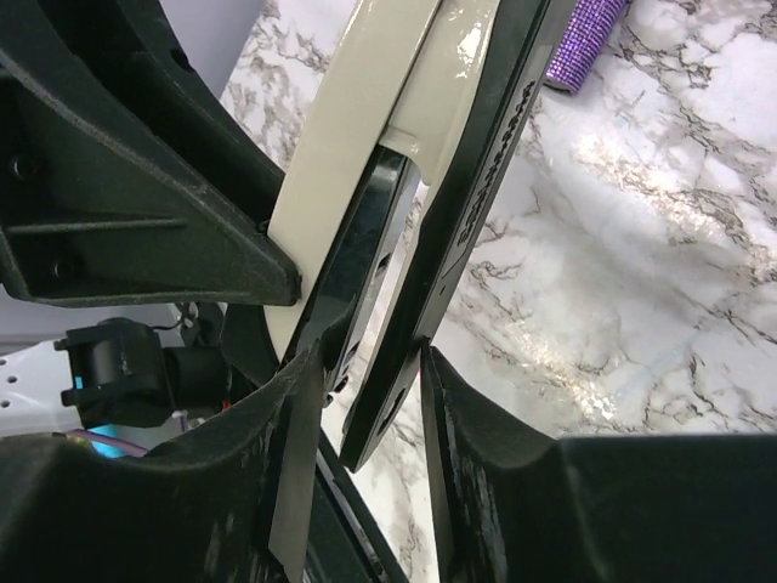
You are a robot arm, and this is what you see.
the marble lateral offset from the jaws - 5 in right
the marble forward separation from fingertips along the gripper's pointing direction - 3 in
